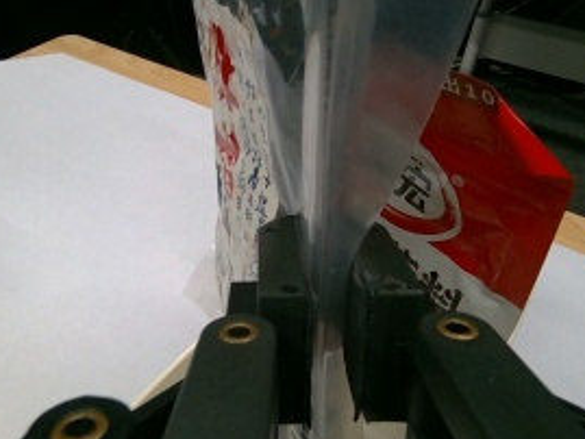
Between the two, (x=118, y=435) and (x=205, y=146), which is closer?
(x=118, y=435)

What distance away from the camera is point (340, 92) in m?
0.07

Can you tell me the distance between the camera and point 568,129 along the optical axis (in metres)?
1.80

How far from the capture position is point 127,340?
13.13 inches

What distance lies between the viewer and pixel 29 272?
37.1 cm

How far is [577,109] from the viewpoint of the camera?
190.2 cm

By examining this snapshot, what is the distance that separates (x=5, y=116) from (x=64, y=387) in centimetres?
36.8

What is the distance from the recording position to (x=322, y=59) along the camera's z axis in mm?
71

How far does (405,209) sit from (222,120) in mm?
98

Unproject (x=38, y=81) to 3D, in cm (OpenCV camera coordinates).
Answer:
(-32.3, -17.5, 58.8)

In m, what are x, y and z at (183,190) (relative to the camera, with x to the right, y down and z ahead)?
(-0.105, -0.028, 0.452)

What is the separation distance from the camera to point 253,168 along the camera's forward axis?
161mm

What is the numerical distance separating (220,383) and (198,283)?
320 millimetres

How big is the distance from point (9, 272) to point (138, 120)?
0.758ft

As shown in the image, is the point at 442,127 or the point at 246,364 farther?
the point at 442,127

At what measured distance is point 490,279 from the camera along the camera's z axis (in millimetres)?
205

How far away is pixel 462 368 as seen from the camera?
0.06 metres

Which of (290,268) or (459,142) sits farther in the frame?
(459,142)

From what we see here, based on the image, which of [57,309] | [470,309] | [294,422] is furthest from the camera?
[57,309]

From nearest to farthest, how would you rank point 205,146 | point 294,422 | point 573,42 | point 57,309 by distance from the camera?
point 294,422 → point 57,309 → point 205,146 → point 573,42

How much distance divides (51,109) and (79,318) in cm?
30.8

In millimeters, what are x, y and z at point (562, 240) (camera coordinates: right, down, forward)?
(255, 20, 454)

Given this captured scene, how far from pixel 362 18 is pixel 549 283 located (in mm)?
389
